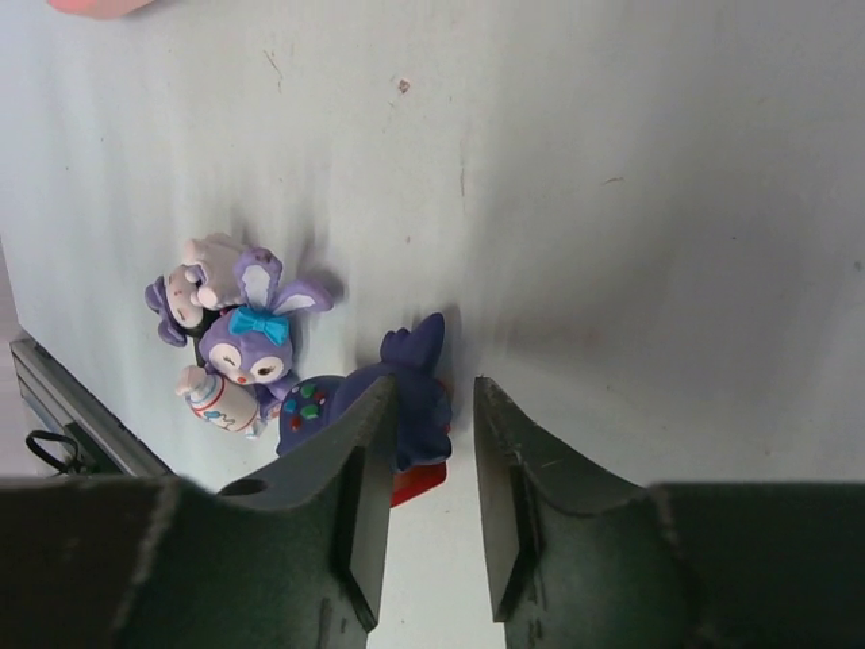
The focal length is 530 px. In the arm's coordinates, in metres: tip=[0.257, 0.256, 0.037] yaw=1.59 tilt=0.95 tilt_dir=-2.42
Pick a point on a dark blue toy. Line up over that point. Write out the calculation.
Dark blue toy: pixel (316, 402)
Going straight down, the gripper lands at: (479, 372)
Offset right in the picture ≈ -0.044 m
Offset up in the picture ≈ -0.013 m
Picture right, in the arm's axes = (cos(yaw), sin(yaw)) = (cos(1.59), sin(1.59)) = (-0.019, 1.000)
Picture up, in the arm's axes = (-sin(yaw), cos(yaw)) = (-1.000, -0.019)
Move = offset right × picture right + offset up × picture up = -0.044 × (-0.019, 1.000) + (-0.013) × (-1.000, -0.019) = (0.014, -0.044) m
New position = tip + move = (0.257, 0.256) + (0.014, -0.044) = (0.271, 0.212) m
Length of the move = √(0.014² + (-0.044)²) = 0.046 m
Already lined up (within 0.02 m)? 0.046 ≥ 0.02, so no
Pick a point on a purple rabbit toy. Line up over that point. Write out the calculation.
Purple rabbit toy: pixel (248, 348)
Going straight down, the gripper lands at: (479, 372)
Offset right in the picture ≈ -0.092 m
Offset up in the picture ≈ -0.003 m
Picture right, in the arm's axes = (cos(yaw), sin(yaw)) = (cos(1.59), sin(1.59)) = (-0.019, 1.000)
Picture up, in the arm's axes = (-sin(yaw), cos(yaw)) = (-1.000, -0.019)
Move = offset right × picture right + offset up × picture up = -0.092 × (-0.019, 1.000) + (-0.003) × (-1.000, -0.019) = (0.005, -0.092) m
New position = tip + move = (0.257, 0.256) + (0.005, -0.092) = (0.262, 0.164) m
Length of the move = √(0.005² + (-0.092)²) = 0.092 m
Already lined up (within 0.02 m)? 0.092 ≥ 0.02, so no
